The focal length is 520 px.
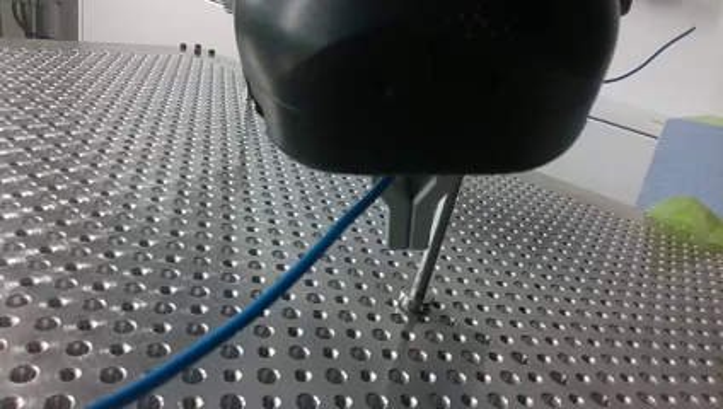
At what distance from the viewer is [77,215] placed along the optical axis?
285mm

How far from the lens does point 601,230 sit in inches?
18.75

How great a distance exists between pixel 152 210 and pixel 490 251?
8.99 inches

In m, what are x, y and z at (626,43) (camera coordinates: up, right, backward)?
(0.385, 0.563, -1.131)

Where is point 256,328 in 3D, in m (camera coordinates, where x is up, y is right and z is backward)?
(-0.049, -0.050, -0.235)

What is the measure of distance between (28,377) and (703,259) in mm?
517

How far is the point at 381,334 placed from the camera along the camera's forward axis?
25.6cm

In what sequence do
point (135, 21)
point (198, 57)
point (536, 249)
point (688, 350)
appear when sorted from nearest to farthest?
point (688, 350) < point (536, 249) < point (198, 57) < point (135, 21)

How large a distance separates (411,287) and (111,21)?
1.696 m

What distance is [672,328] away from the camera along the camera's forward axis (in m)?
0.334

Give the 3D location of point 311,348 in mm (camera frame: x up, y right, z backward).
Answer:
(-56, -25, -228)

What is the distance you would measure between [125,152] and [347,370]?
0.853 ft

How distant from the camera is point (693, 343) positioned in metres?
0.322

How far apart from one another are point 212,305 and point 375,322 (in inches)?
3.12

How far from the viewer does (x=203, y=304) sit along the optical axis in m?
0.240

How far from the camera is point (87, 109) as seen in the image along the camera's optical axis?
0.447m

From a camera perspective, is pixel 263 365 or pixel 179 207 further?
pixel 179 207

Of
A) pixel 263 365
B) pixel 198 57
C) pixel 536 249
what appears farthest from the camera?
pixel 198 57

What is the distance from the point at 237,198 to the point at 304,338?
0.499 feet

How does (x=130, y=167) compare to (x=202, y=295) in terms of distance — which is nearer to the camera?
(x=202, y=295)

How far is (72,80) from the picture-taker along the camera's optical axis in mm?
511

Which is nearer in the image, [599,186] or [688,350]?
[688,350]

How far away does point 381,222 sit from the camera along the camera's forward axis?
1.231ft
